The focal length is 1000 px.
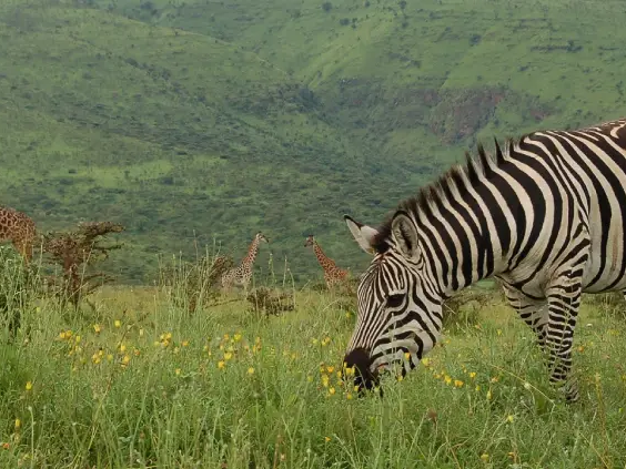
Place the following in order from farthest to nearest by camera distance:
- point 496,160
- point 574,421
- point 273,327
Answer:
1. point 273,327
2. point 496,160
3. point 574,421

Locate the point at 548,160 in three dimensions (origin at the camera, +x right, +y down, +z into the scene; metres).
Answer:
(1.45, -0.46, 6.26)

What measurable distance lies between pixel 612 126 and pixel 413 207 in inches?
71.9

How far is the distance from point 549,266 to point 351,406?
5.73 feet

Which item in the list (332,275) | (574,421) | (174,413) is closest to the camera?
(174,413)

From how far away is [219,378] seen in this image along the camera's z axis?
493 cm

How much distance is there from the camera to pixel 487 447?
4.55m

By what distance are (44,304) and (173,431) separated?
6.05 ft

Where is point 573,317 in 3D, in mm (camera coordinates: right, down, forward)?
(1509, 484, 5922)

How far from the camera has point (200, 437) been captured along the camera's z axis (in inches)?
177

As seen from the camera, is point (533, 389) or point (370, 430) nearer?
point (370, 430)

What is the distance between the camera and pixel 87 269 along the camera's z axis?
45.7ft

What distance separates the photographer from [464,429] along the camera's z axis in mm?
4847

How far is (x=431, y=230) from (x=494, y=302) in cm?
1285

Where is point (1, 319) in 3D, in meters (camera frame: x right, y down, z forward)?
(-1.65, 0.45, 5.23)

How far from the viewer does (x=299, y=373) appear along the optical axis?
17.2ft

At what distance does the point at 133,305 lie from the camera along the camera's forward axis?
15775mm

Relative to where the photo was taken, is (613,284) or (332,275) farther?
(332,275)

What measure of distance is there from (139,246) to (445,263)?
234 ft

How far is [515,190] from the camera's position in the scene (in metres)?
6.05

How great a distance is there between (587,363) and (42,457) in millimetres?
3888

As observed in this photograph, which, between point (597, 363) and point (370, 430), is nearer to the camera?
point (370, 430)

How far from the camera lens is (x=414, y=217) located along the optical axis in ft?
20.0
